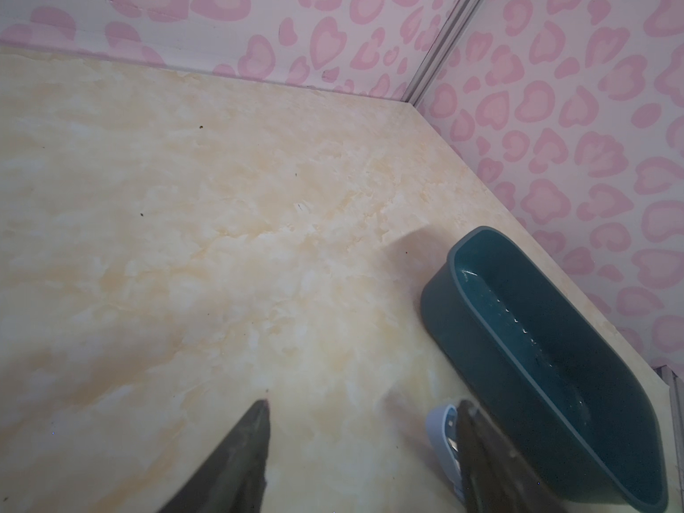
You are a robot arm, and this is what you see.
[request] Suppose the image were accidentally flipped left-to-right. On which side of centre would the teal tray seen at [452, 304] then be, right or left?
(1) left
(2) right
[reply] 1
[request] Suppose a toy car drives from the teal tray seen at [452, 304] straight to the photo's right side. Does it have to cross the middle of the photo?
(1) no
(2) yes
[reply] 1
